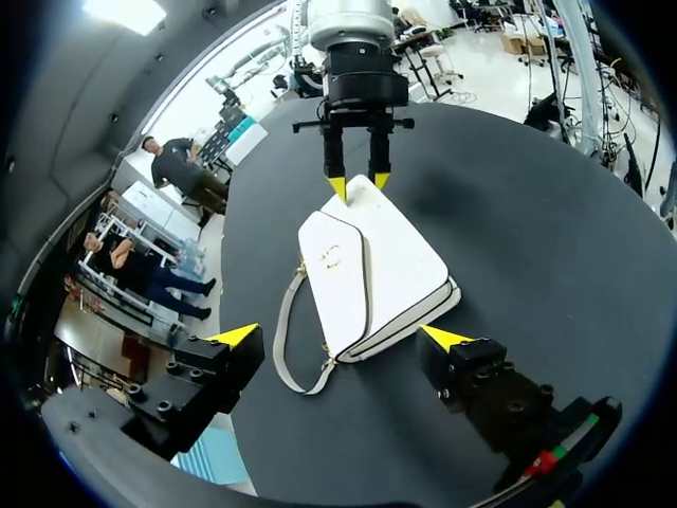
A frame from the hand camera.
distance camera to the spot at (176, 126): 351 centimetres
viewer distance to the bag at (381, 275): 20 centimetres
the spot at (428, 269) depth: 17 centimetres
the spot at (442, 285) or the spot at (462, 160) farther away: The spot at (462, 160)
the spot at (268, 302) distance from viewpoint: 37 centimetres
